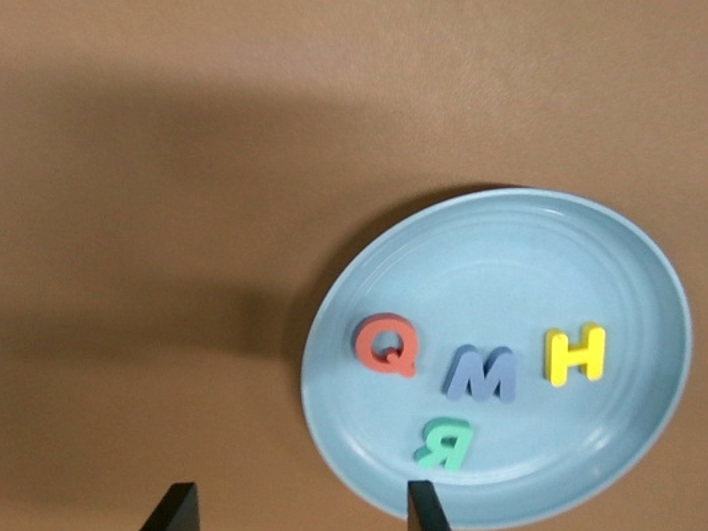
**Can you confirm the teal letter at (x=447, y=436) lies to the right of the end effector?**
Yes.

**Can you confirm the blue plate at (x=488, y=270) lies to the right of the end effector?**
Yes.

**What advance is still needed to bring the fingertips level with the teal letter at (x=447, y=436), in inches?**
5.1 in.

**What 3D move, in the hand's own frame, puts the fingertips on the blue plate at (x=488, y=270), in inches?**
Right 3.5 in / up 2.7 in / forward 4.1 in.

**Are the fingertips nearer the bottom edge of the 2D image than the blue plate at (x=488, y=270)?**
Yes.

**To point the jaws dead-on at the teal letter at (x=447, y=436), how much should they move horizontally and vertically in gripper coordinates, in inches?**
Right 3.0 in / down 1.1 in.

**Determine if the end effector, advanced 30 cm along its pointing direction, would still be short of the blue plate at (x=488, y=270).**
No.

